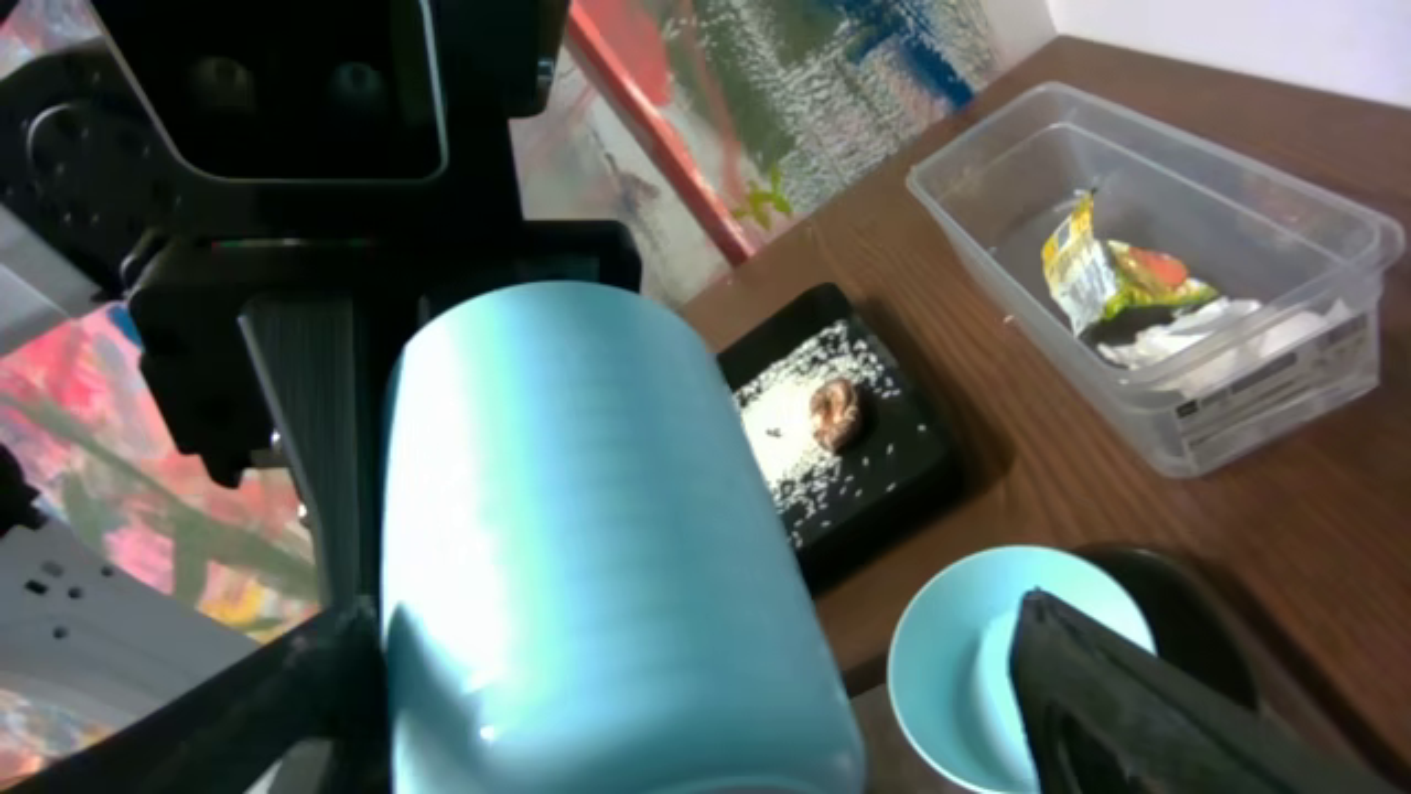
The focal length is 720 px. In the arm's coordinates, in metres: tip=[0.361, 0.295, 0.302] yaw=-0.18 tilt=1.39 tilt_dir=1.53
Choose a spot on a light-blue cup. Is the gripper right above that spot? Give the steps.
Light-blue cup: at (949, 662)
Where the gripper would land: (697, 656)
Offset right in the image ≈ -0.044 m (measured in the arm's xy plane; from this camera angle, the point appears right of the landing spot)
Offset up in the image ≈ 0.160 m
Image right, in the arm's axes = (cos(yaw), sin(yaw)) = (cos(-0.18), sin(-0.18)) = (0.984, -0.179)
Image up, in the arm's axes = (-sin(yaw), cos(yaw)) = (0.179, 0.984)
Move = offset right · image right + offset up · image up = -0.044 · (0.984, -0.179) + 0.160 · (0.179, 0.984) = (-0.015, 0.165) m
Target = tip + move = (0.361, 0.295) + (-0.015, 0.165) = (0.346, 0.460) m
Distance to move = √((-0.015)² + 0.165²) = 0.166 m
Lined up (within 0.02 m)? 0.166 ≥ 0.02, so no
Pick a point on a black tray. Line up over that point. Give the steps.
Black tray: at (865, 521)
Where the gripper would land: (697, 656)
Offset right in the image ≈ -0.066 m (measured in the arm's xy plane; from this camera angle, the point appears right of the landing spot)
Offset up in the image ≈ 0.257 m
Image right, in the arm's axes = (cos(yaw), sin(yaw)) = (cos(-0.18), sin(-0.18)) = (0.984, -0.179)
Image up, in the arm's axes = (-sin(yaw), cos(yaw)) = (0.179, 0.984)
Move = offset right · image right + offset up · image up = -0.066 · (0.984, -0.179) + 0.257 · (0.179, 0.984) = (-0.019, 0.265) m
Target = tip + move = (0.361, 0.295) + (-0.019, 0.265) = (0.342, 0.560) m
Distance to move = √((-0.019)² + 0.265²) = 0.266 m
Lined up already (within 0.02 m)? 0.266 ≥ 0.02, so no
